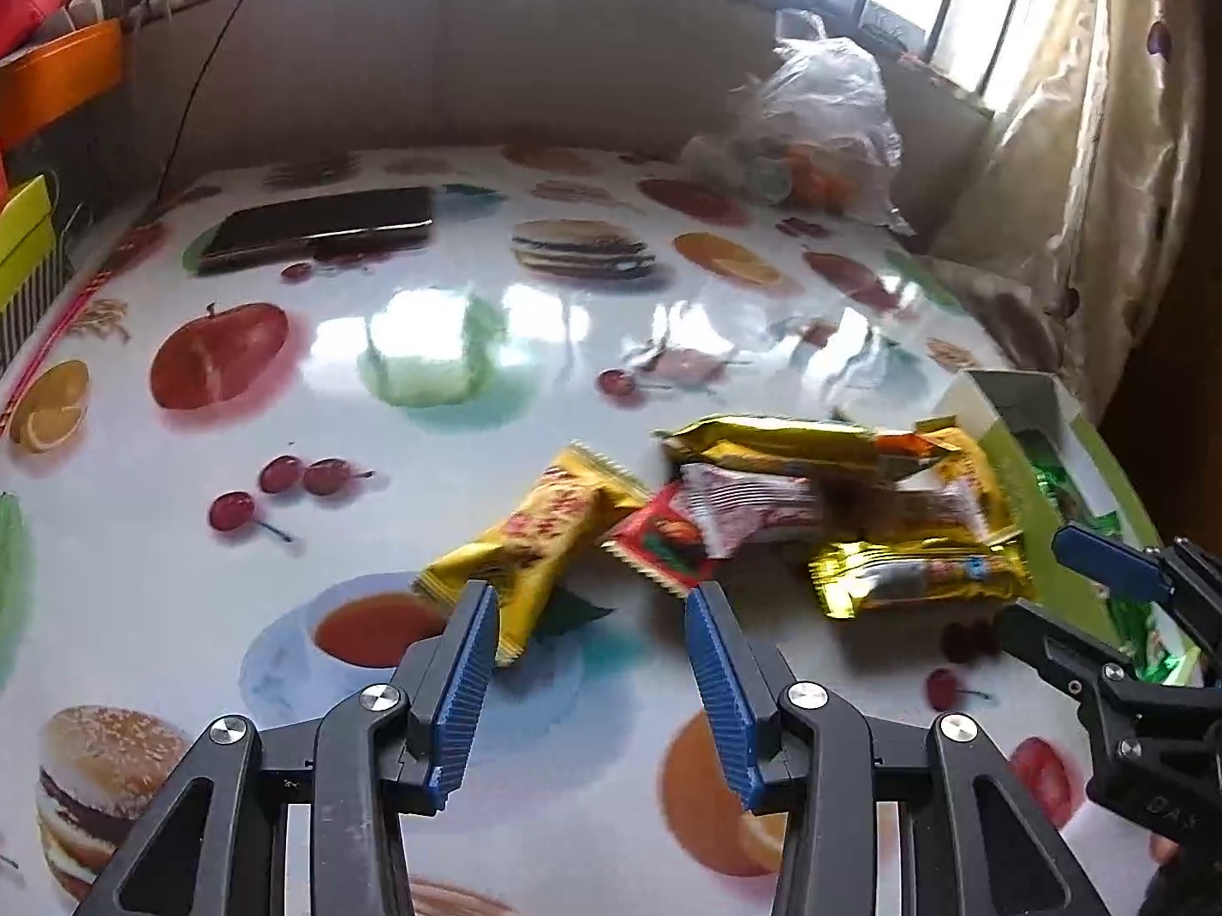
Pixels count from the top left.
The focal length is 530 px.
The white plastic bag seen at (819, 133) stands 7 in high.
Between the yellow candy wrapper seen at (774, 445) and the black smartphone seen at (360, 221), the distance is 11 in.
